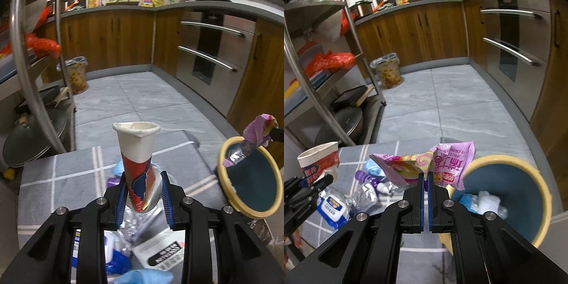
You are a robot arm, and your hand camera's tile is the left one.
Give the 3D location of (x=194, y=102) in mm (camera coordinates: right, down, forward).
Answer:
(387, -296, 918)

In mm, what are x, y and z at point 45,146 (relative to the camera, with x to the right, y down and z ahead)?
(-298, 15, 336)

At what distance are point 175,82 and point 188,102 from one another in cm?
25.3

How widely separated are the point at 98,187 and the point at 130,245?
141 millimetres

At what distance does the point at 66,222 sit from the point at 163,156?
29.0cm

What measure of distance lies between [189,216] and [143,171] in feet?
0.126

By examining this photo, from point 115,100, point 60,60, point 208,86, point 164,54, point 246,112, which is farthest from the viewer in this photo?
point 164,54

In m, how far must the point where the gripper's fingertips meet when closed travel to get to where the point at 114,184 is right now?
0.136

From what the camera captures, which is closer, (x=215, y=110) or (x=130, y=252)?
(x=130, y=252)

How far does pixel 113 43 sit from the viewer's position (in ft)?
3.386

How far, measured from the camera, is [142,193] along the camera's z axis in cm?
8.8

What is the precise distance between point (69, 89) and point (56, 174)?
653 mm

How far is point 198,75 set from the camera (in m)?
0.773

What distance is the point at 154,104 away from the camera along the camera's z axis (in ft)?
3.009

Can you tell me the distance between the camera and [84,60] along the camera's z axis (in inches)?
35.16

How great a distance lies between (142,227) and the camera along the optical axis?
21.7 cm

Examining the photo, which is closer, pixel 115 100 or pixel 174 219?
pixel 174 219

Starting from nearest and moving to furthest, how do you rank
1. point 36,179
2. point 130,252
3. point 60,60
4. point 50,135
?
point 130,252 < point 36,179 < point 50,135 < point 60,60

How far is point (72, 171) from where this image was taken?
0.289 metres

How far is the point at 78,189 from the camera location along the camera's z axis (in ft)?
0.856

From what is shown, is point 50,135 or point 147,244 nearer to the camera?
point 147,244

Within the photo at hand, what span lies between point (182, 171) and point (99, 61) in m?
1.307

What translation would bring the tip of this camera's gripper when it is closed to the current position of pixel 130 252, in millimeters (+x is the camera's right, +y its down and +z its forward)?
(-22, 149, 37)

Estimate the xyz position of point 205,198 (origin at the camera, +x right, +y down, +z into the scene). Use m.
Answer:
(0.137, 0.123, 0.252)

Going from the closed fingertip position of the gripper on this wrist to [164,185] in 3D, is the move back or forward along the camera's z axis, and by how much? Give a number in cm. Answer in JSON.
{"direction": "back", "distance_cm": 3.4}

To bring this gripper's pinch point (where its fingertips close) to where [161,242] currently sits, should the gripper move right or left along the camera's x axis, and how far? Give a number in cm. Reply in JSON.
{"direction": "right", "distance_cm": 3.1}

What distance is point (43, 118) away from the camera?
268 mm
